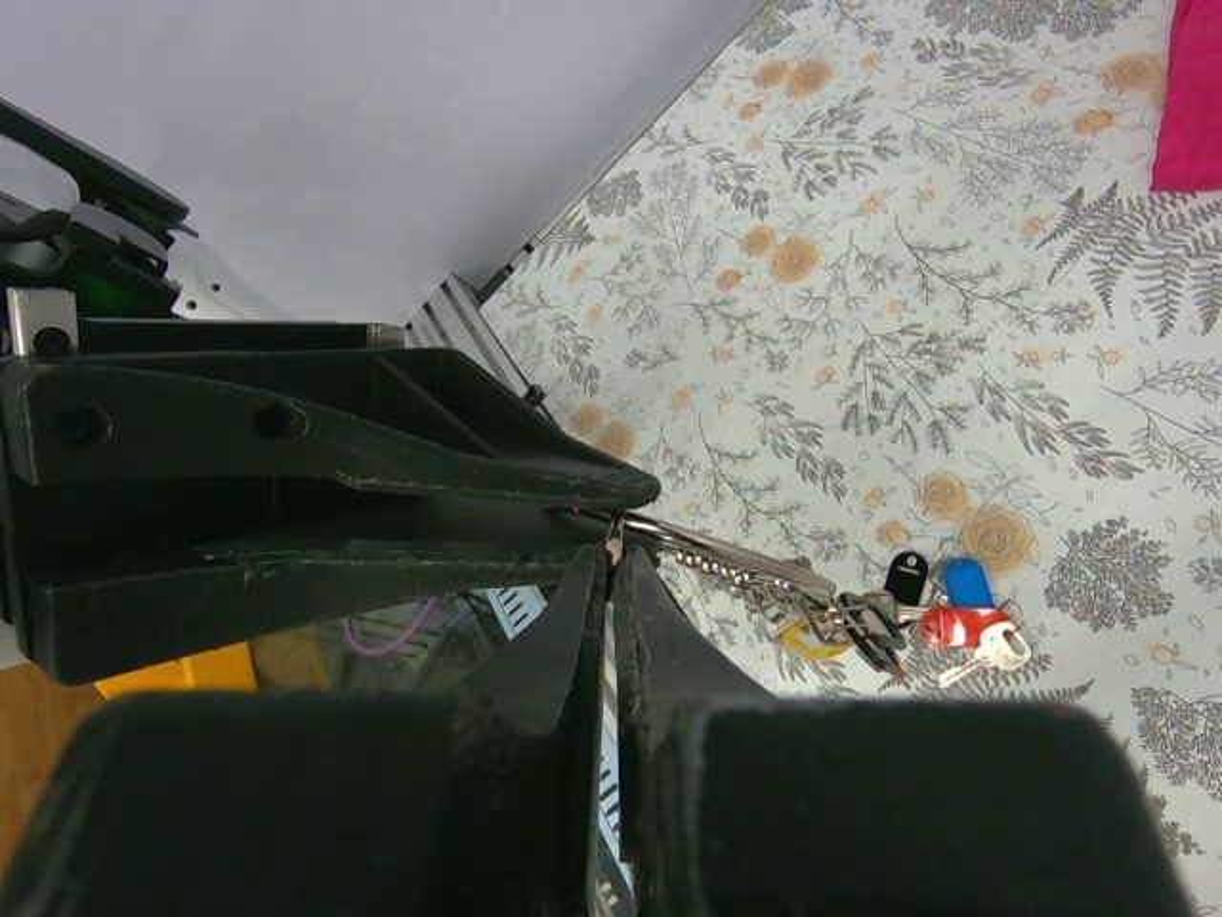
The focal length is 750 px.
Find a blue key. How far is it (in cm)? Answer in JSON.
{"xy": [965, 581], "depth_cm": 43.3}
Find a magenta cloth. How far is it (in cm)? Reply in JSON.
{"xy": [1190, 138], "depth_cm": 43.7}
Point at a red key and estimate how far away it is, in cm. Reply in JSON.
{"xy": [948, 625], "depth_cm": 43.2}
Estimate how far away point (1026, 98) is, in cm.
51.9
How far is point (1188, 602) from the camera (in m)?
0.38
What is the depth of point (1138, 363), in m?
0.42
